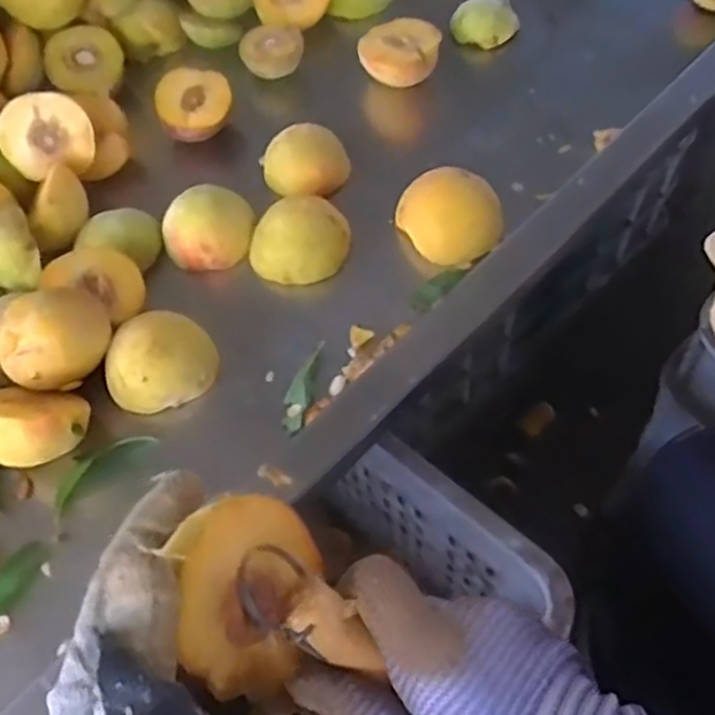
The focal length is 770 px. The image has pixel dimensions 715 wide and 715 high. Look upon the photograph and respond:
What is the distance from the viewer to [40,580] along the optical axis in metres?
0.42

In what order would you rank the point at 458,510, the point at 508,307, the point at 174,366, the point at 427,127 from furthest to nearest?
the point at 508,307, the point at 427,127, the point at 458,510, the point at 174,366

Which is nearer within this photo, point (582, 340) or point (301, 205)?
point (301, 205)

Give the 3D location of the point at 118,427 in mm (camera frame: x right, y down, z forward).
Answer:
(-149, 44, 480)

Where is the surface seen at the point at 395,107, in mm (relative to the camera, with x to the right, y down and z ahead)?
(31, -205, 630)

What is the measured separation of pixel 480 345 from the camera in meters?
0.84

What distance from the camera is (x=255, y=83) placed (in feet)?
2.06

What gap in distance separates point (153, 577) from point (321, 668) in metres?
0.08

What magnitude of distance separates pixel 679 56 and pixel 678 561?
16.22 inches

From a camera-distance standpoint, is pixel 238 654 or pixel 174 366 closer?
pixel 238 654

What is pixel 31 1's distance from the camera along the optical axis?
22.88 inches

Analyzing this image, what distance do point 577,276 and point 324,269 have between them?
0.50 metres

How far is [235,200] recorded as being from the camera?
0.52 meters

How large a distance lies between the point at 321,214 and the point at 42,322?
0.597 feet

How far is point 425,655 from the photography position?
27.1cm

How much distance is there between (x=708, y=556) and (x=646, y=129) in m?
0.26

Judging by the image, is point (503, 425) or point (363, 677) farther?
point (503, 425)

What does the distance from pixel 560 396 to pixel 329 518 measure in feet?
0.99

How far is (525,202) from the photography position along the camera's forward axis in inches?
20.71

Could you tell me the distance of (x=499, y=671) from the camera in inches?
10.69

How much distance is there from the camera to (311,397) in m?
0.46

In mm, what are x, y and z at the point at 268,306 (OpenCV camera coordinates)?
(-59, -34, 515)

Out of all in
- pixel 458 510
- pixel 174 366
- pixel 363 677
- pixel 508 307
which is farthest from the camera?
pixel 508 307
